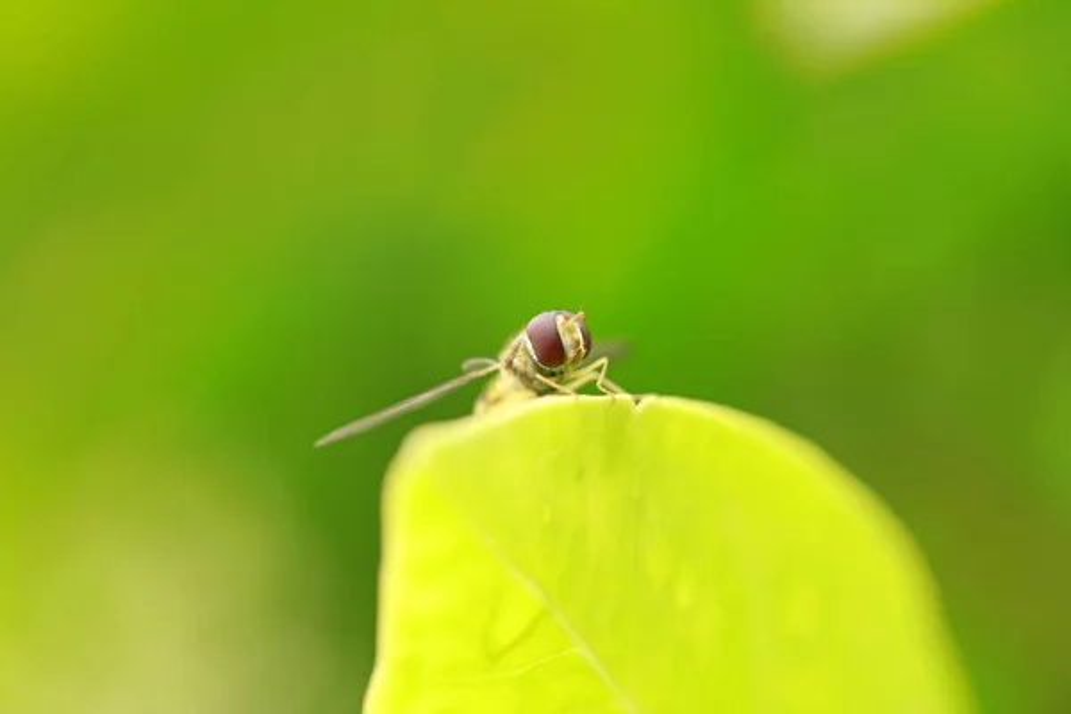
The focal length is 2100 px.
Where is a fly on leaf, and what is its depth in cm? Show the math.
Location: (516, 372)
Edge pixels: (316, 443), (606, 357)
Apparent size = √((606 - 316)² + (443 - 357)²) = 302 px
True size ≈ 1.0 cm
Distance = focal length × true size / apparent size = 2100 × 1.0 / 302 = 7.0 cm
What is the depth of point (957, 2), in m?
0.07
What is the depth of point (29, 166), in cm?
7.1
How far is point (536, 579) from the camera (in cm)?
4.8
